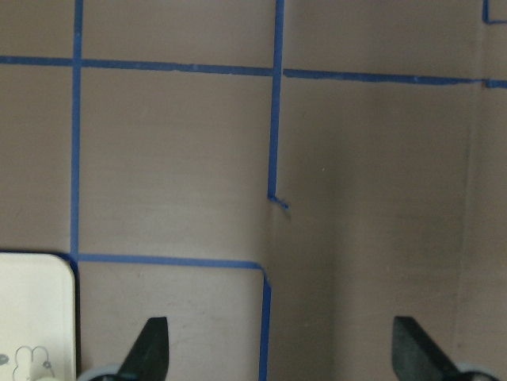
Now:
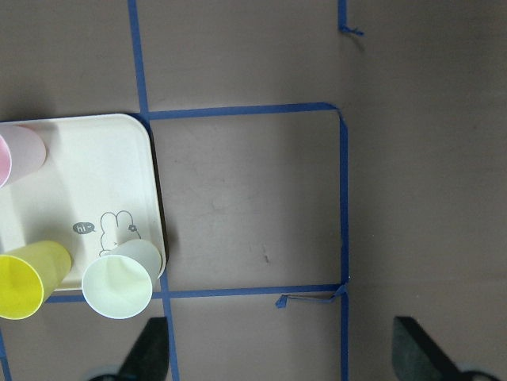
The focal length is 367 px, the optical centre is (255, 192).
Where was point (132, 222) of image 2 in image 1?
[47, 359]
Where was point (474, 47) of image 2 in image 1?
[395, 225]
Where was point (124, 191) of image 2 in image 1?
[43, 327]
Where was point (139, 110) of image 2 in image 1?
[68, 250]
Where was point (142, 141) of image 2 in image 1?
[67, 284]
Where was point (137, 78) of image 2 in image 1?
[71, 221]
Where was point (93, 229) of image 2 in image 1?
[6, 362]
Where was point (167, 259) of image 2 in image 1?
out of view
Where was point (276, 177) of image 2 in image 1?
[198, 328]
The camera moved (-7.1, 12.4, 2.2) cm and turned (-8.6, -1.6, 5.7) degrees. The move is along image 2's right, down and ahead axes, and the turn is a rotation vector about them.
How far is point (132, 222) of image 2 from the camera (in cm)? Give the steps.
Match in image 1: (47, 359)
Lens distortion: small
Without the rotation = (47, 359) rotated by (8.6, 1.6, -5.7) degrees = (85, 312)
Shift in y = 312 - 222 = 90 px
Pixels from centre = 312 - 192 = 120 px
Depth = (focal length * move down - pixels from centre * move ahead) / shift = (367 * 12.4 - 120 * 2.2) / 90 = (4550.8 - 264) / 90 = 4286.8 / 90 = 47.6 cm
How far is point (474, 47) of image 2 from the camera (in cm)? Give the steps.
Match in image 1: (395, 225)
Lens distortion: small
Without the rotation = (395, 225) rotated by (8.6, 1.6, -5.7) degrees = (407, 155)
Shift in y = 155 - 47 = 108 px
Pixels from centre = 155 - 192 = -37 px
Depth = (focal length * move down - pixels from centre * move ahead) / shift = (367 * 12.4 - (-37) * 2.2) / 108 = (4550.8 - (-81.4)) / 108 = 4632.2 / 108 = 42.9 cm
